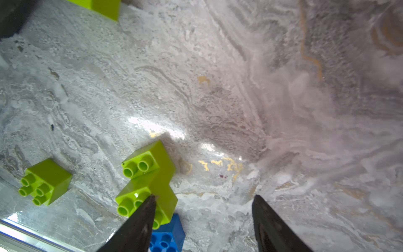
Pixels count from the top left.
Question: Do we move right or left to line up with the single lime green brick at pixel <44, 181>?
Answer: Left

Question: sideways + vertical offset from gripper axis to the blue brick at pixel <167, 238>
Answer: 33 mm to the left, then 66 mm down

